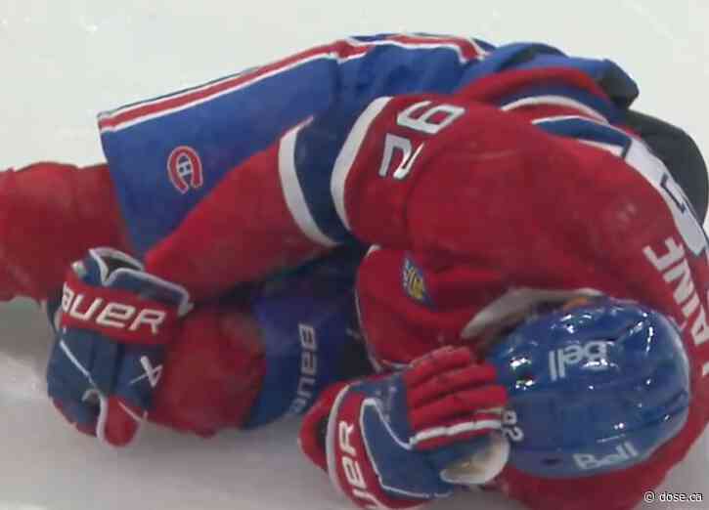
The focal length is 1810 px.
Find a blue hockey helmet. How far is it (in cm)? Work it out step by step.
Position in the image: (593, 388)
Edge pixels: (505, 423), (685, 351)
Apparent size = √((685 − 505)² + (423 − 351)²) = 194 px
True size ≈ 26.0 cm
Distance from the camera = focal length × true size ÷ apparent size = 1810 × 26.0 ÷ 194 = 242.6 cm
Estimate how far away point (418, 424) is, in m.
2.49
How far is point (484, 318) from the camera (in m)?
2.52
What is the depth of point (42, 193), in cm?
291.7
